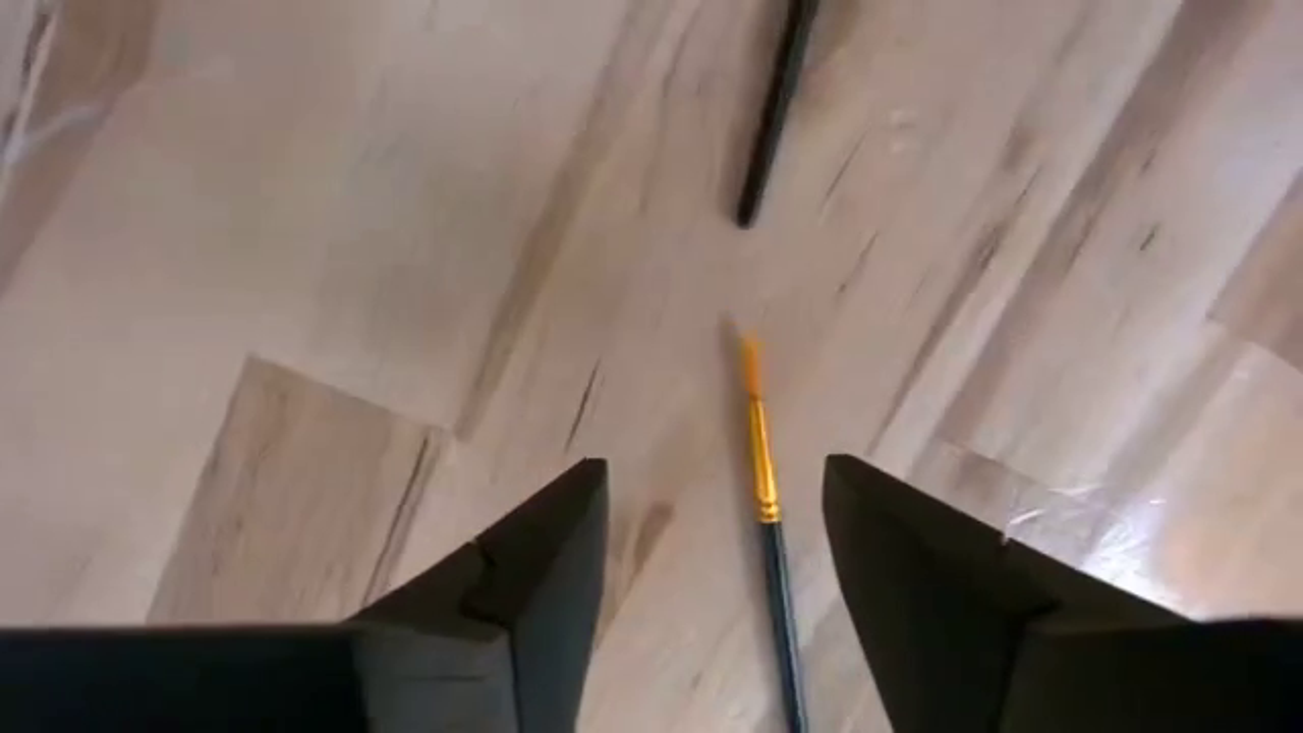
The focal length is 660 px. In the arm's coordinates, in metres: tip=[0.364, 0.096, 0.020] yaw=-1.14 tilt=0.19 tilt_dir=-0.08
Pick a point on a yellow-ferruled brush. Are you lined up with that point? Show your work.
Yellow-ferruled brush: at (762, 465)
Spot straight below the gripper: (702, 430)
Error right in the image: about 0.013 m
Error up in the image: about -0.007 m
Image right, in the arm's axes = (cos(yaw), sin(yaw)) = (cos(-1.14), sin(-1.14)) = (0.418, -0.909)
Image up, in the arm's axes = (-sin(yaw), cos(yaw)) = (0.909, 0.418)
Move = error right * image right + error up * image up = 0.013 * (0.418, -0.909) + (-0.007) * (0.909, 0.418) = (-0.001, -0.015) m
Goal = tip + move = (0.364, 0.096) + (-0.001, -0.015) = (0.363, 0.081) m
Length of the move = sqrt((-0.001)^2 + (-0.015)^2) = 0.015 m
Lined up (within 0.02 m)? 0.015 < 0.02, so yes
